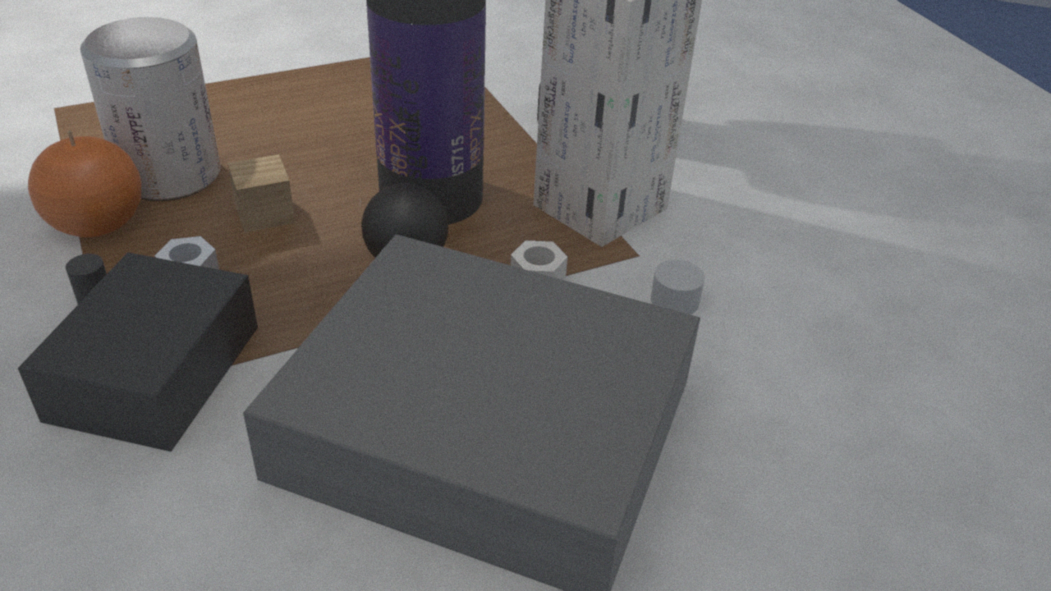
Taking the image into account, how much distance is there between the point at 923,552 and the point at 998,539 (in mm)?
43

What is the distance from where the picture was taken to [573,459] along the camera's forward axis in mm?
442

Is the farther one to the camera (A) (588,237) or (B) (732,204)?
(B) (732,204)

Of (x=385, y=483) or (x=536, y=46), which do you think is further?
(x=536, y=46)

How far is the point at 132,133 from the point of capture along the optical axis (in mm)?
639

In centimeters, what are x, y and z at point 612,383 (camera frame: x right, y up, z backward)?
(4.4, -4.5, -48.1)

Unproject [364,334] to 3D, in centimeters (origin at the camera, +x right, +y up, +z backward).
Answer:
(-8.5, -2.1, -50.2)

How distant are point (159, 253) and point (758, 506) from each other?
0.397m

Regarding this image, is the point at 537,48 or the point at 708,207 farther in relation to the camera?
the point at 537,48

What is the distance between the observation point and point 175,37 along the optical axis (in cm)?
63.6

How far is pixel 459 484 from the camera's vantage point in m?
0.428

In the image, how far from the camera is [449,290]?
53.3cm

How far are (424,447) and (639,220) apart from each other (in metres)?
0.295

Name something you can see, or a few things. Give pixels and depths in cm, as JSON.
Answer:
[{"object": "nut", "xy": [540, 258], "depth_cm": 63.5}, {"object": "box", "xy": [480, 411], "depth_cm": 46.3}]

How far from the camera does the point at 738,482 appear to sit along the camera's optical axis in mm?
503

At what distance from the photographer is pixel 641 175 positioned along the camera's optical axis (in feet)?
2.128

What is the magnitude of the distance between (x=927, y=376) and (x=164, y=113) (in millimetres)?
519

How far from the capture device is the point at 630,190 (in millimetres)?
648
